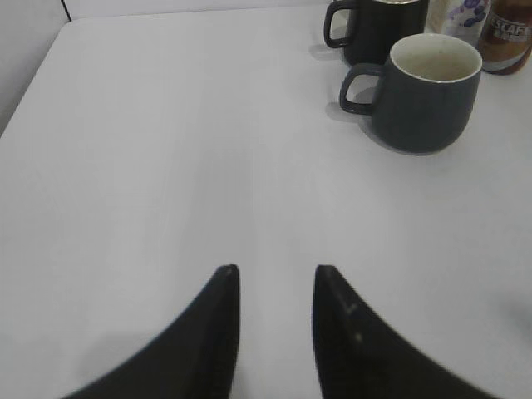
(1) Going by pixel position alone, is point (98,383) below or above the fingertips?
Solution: below
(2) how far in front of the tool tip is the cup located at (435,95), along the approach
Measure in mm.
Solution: 251 millimetres
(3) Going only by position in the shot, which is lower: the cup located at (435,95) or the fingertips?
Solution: the fingertips
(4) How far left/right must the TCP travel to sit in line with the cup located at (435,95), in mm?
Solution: right 137 millimetres
